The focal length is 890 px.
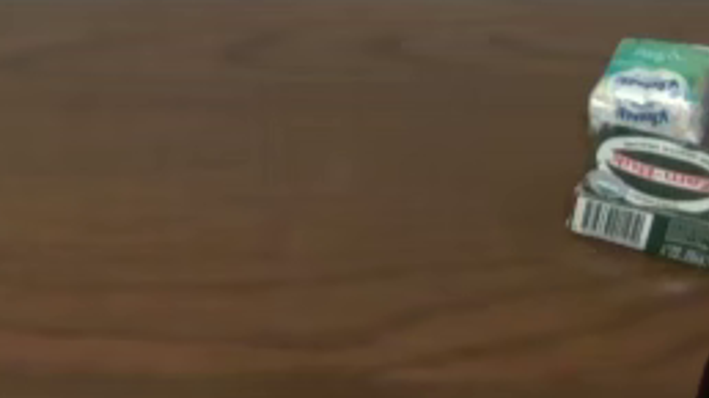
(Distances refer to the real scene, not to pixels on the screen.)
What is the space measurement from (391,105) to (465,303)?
0.511ft

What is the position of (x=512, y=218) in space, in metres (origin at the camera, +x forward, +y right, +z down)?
(0.417, 0.069, 0.008)

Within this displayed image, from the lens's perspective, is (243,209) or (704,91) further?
(704,91)

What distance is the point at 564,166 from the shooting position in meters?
0.456

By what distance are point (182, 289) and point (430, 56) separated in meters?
0.247

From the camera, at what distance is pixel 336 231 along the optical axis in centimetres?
39.8

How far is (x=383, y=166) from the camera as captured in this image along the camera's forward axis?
44.3cm

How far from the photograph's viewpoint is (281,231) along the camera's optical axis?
1.292 ft

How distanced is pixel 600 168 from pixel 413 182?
0.082 metres

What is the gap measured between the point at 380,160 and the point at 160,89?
5.25 inches

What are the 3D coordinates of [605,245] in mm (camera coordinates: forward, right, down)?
(406, 106, 19)

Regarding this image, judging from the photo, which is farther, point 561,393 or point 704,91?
point 704,91

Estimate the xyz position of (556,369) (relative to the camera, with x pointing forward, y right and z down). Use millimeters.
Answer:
(345, 71, 61)

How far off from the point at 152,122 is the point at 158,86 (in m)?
0.040

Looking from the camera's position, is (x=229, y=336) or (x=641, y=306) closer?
(x=229, y=336)

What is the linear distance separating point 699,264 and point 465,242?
95 mm

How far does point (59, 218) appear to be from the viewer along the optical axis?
1.267 feet

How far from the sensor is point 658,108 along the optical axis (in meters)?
0.466

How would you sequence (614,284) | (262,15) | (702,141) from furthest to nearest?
(262,15)
(702,141)
(614,284)

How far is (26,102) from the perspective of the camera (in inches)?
18.17

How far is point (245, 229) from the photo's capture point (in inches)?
15.49

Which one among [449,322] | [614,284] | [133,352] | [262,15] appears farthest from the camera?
[262,15]

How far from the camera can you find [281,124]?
46.7cm
